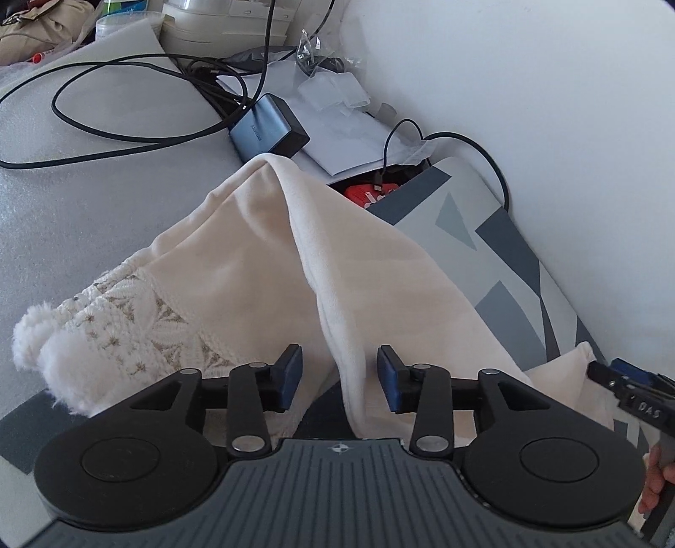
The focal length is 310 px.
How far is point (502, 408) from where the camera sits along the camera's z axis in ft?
0.226

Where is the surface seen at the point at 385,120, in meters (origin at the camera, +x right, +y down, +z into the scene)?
(0.063, -0.213, 0.388)

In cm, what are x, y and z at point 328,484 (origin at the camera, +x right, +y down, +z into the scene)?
(-0.2, 3.8, 4.9)

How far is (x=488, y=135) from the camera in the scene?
1.077ft

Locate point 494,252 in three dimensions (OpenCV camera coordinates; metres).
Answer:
(0.168, -0.027, 0.311)

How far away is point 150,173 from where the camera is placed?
7.25 inches

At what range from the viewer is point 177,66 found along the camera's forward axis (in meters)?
0.291

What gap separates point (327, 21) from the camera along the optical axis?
353 mm

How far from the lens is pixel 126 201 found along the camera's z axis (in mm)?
164

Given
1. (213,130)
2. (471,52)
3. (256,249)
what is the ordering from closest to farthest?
1. (256,249)
2. (213,130)
3. (471,52)

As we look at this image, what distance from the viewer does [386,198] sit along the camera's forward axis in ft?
0.952

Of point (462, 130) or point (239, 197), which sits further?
point (462, 130)

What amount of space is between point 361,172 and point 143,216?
0.210 m

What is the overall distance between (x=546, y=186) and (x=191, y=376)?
0.397 m

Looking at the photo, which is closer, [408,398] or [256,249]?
[408,398]

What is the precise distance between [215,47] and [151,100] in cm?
19.1

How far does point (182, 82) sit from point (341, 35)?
0.824 ft

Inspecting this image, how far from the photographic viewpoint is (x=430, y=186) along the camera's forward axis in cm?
31.7

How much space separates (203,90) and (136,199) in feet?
0.629

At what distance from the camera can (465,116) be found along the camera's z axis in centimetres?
33.3

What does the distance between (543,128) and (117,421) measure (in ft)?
1.378

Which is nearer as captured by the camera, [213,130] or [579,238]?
[213,130]

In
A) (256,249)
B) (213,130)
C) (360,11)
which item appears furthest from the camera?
(360,11)
